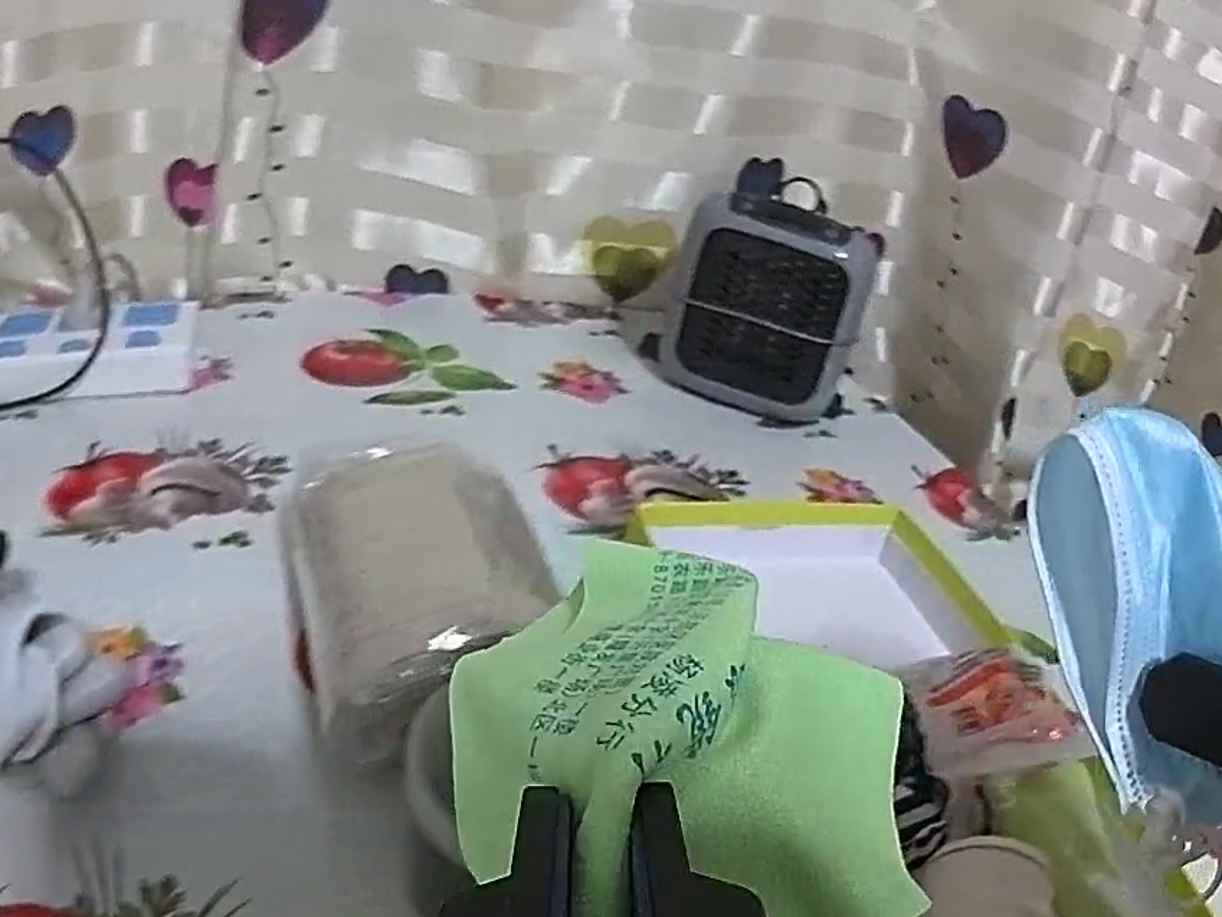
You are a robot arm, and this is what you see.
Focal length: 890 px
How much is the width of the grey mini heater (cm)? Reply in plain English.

To fit around the grey mini heater, the fingers should spread 12.1 cm.

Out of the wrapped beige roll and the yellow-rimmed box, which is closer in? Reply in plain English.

Comparing the wrapped beige roll with the yellow-rimmed box, the nearer to the camera is the wrapped beige roll.

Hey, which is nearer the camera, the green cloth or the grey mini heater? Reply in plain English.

Depth-wise, of the green cloth and the grey mini heater, the nearer is the green cloth.

